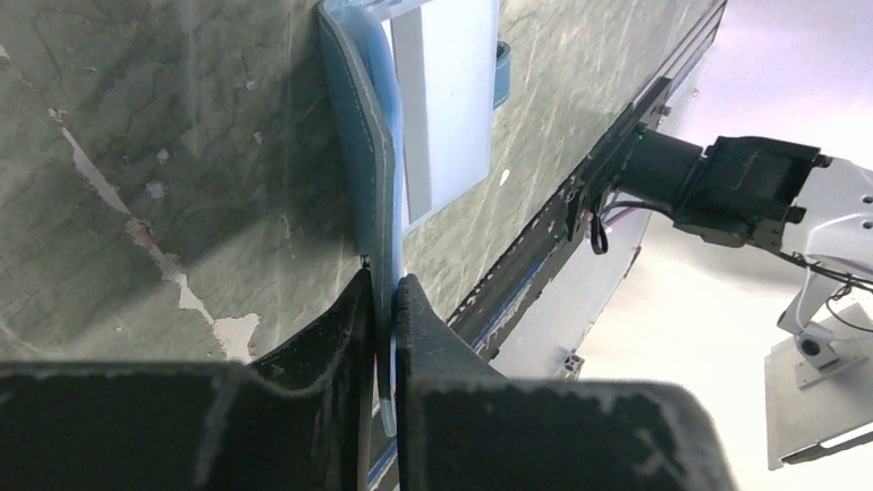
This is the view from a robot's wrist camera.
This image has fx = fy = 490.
Relative to the gripper, the pale card at pixel (447, 94) is on the right.
Ignoring sideways offset, the pale card at pixel (447, 94) is ahead of the fingertips along the tool axis by 0.07 m.
